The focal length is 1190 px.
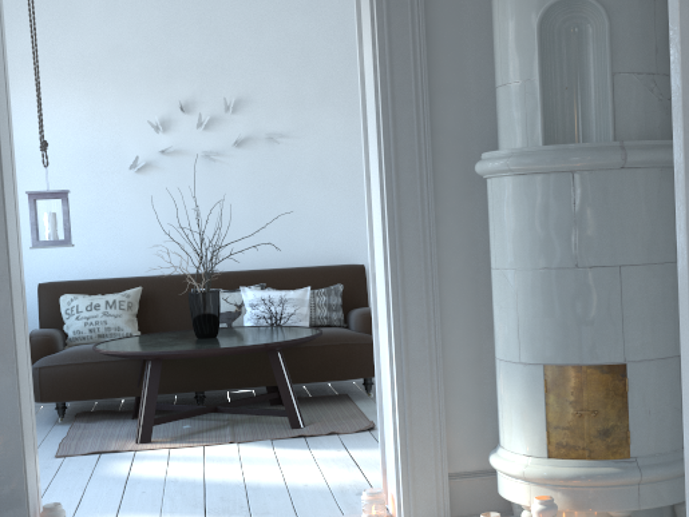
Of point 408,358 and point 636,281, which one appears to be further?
point 408,358

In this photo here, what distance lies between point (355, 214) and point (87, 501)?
3.65 metres

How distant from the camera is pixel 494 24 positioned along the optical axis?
408cm

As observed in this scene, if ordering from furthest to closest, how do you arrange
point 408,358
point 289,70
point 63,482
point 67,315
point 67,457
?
1. point 289,70
2. point 67,315
3. point 67,457
4. point 63,482
5. point 408,358

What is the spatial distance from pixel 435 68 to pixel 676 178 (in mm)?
2789

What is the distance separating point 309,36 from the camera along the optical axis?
8233mm

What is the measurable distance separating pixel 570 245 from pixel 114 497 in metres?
2.45

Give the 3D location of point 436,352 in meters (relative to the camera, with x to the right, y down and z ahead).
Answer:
(0.34, 0.34, 4.29)

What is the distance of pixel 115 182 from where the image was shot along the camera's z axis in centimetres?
810

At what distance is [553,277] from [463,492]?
100cm

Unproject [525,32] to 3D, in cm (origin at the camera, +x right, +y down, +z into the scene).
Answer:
(60, -74, 390)

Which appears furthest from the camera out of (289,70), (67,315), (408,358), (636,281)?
(289,70)

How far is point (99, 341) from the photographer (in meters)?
7.62

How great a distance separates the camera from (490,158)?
3979 millimetres

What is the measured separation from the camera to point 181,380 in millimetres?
7206

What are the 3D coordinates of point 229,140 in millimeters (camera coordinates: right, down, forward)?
(-774, -796, 8183)

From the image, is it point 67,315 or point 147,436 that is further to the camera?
point 67,315

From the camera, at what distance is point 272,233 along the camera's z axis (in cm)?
823

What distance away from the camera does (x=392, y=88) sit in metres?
4.24

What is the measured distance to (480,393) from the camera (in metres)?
4.37

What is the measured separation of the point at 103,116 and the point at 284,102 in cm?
120

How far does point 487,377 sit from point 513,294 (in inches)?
21.0

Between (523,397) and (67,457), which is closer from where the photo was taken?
(523,397)
